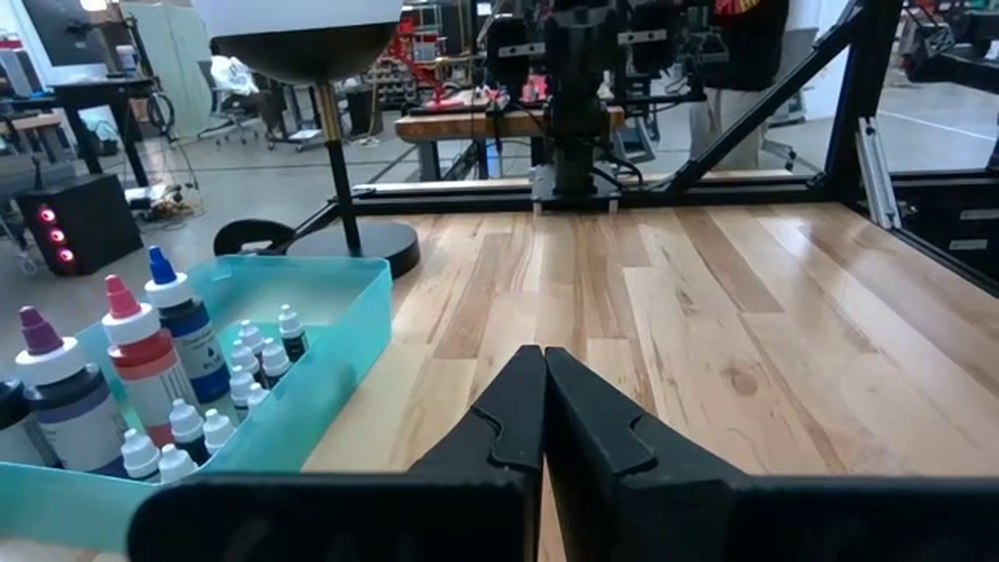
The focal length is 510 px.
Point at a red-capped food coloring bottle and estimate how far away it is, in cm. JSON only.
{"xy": [144, 353], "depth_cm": 31.5}
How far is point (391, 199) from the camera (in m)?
0.801
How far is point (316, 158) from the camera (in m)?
4.426
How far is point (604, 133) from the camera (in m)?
0.685
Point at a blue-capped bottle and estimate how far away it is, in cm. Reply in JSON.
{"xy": [181, 309], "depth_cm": 35.8}
